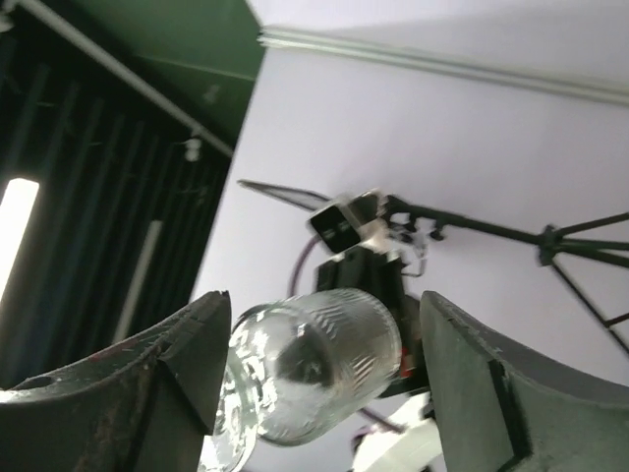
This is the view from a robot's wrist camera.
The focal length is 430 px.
<question>Give me the range from the camera to the point at (x=119, y=163). Roughly is fine. Spell it out.</question>
<answer>Two hundred fourteen centimetres</answer>
<question>Which one is deeper in the image, the point at (x=330, y=288) or the point at (x=599, y=112)?</question>
<answer>The point at (x=599, y=112)</answer>
<question>what's the real distance the point at (x=495, y=294) to the point at (x=330, y=288)
Roughly is fine. Spell it out.</question>
<answer>Sixty-one centimetres</answer>
<question>Taking depth into account, what's the distance between the point at (x=208, y=322) and the point at (x=72, y=53)? Roughly is fine. Spell it out.</question>
<answer>One hundred ninety-six centimetres</answer>
<question>Can you measure the point at (x=126, y=34) to the point at (x=119, y=163)? Roughly is fine. Spell it out.</question>
<answer>Sixty-nine centimetres</answer>
<question>what depth is the point at (x=126, y=34) at
Roughly is fine. Spell it out.</question>
<answer>One hundred sixty-four centimetres</answer>
